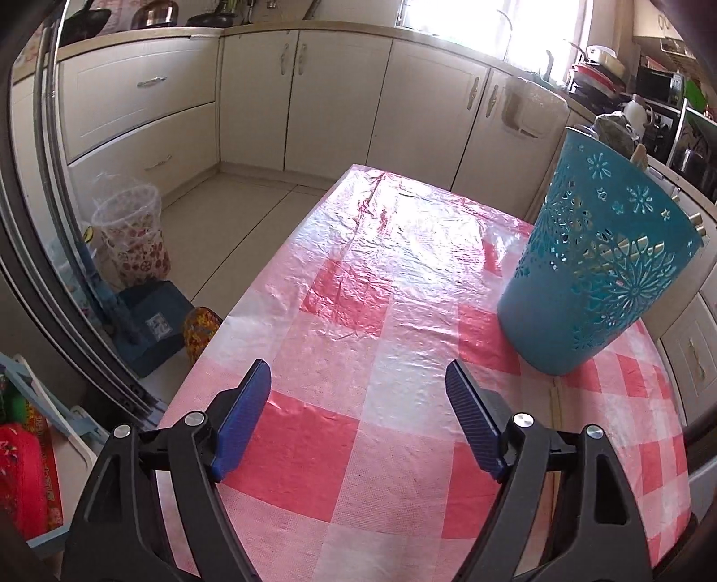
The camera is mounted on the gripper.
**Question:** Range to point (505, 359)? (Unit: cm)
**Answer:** 17.7 centimeters

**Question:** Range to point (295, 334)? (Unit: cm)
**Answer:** 15.9 centimeters

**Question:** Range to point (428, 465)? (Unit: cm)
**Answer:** 11.7 centimeters

